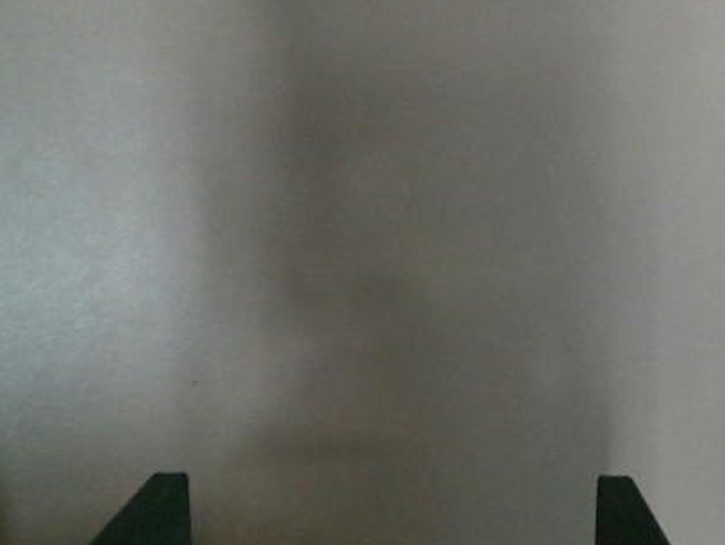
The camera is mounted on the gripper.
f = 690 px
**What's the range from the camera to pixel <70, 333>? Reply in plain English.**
The estimated depth of pixel <70, 333> from the camera is 11.0 in.

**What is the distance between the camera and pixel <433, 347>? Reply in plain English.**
The depth of pixel <433, 347> is 12.2 in.

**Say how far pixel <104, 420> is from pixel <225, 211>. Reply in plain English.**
The real-world distance between pixel <104, 420> and pixel <225, 211> is approximately 3.7 in.

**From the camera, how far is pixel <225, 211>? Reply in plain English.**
The range from the camera to pixel <225, 211> is 11.2 in.

